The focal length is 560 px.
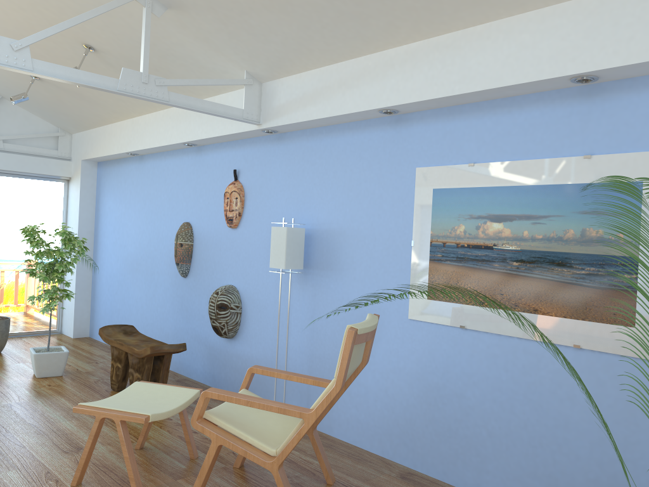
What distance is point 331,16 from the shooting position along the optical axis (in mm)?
3294

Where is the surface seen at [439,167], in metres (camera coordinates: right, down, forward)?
(0.69, -0.46, 3.36)

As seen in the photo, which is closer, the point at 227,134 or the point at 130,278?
the point at 227,134

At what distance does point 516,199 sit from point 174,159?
12.2 ft

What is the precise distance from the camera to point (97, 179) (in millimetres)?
7037

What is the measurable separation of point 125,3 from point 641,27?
9.60 ft

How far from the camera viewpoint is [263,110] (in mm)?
4298

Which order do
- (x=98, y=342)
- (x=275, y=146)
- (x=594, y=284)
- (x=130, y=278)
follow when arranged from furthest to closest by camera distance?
(x=98, y=342) > (x=130, y=278) > (x=275, y=146) > (x=594, y=284)

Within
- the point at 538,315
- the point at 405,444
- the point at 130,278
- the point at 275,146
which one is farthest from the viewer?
the point at 130,278

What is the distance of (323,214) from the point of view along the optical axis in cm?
408

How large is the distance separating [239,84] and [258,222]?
3.64ft

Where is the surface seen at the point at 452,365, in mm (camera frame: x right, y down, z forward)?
(741, 708, 3261)

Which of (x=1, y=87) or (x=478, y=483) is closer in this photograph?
(x=478, y=483)

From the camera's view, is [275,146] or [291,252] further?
[275,146]

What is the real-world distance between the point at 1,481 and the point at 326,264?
91.1 inches

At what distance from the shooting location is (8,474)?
10.1 feet

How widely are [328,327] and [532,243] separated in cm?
162

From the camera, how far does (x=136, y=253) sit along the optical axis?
620cm

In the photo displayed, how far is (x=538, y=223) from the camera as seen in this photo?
2.91 meters

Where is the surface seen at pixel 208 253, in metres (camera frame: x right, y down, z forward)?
(-1.07, 0.09, 5.16)

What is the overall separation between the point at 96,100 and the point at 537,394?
5014mm

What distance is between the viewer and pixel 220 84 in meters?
4.06

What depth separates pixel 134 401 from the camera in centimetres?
322
